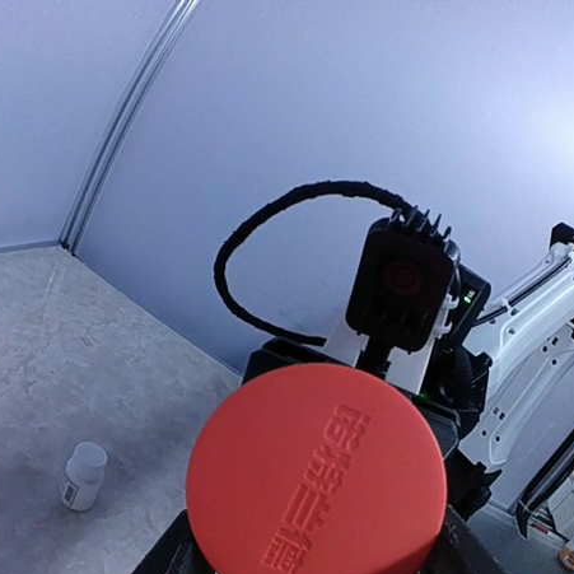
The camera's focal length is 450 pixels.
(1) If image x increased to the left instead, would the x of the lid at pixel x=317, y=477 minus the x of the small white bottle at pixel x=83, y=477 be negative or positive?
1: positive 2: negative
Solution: 2: negative
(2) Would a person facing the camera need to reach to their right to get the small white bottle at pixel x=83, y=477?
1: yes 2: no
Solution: 1: yes
